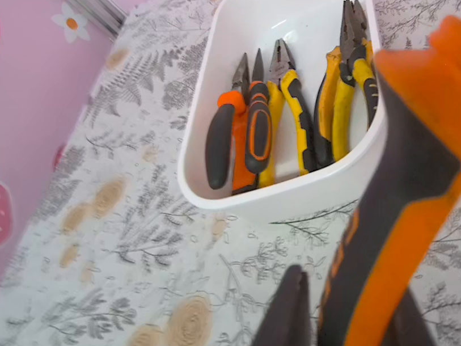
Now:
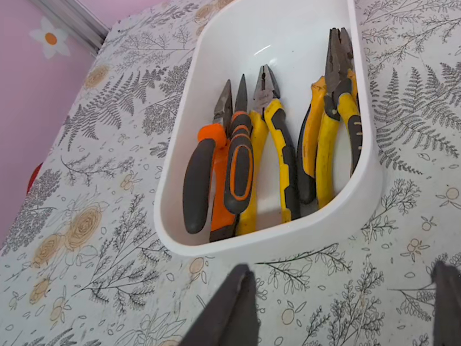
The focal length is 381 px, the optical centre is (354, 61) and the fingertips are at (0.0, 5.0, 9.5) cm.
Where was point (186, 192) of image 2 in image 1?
[208, 152]
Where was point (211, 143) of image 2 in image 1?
[231, 108]
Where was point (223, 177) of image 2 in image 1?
[242, 140]
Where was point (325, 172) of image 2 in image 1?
[341, 134]
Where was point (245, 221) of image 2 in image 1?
[264, 181]
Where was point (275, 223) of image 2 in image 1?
[293, 178]
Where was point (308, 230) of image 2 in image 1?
[325, 181]
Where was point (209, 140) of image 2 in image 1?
[229, 105]
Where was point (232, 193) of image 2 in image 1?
[252, 153]
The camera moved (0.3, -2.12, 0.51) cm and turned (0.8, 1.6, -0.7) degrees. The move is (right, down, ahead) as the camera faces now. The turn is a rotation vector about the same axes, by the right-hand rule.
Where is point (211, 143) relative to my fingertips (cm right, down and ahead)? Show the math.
Match in image 1: (231, 108)
Lens distortion: small, but non-square pixels can throw off triangulation
Depth by eye ≈ 29.0 cm
Right of the camera ≈ -10.8 cm
Down from the camera ≈ 5.8 cm
Offset = (right, down, depth) - fingertips = (-10.8, 5.8, 29.0) - (0.0, 5.0, 9.5) = (-10.8, 0.8, 19.5) cm
Would the fingertips close on that exact spot? no
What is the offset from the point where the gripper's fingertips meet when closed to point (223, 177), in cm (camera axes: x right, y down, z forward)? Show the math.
Match in image 1: (242, 140)
Lens distortion: small, but non-square pixels can throw off triangulation
Depth by eye ≈ 29.1 cm
Right of the camera ≈ -10.0 cm
Down from the camera ≈ 8.2 cm
Offset = (right, down, depth) - fingertips = (-10.0, 8.2, 29.1) - (0.0, 5.0, 9.5) = (-10.0, 3.2, 19.6) cm
Would the fingertips close on that exact spot? no
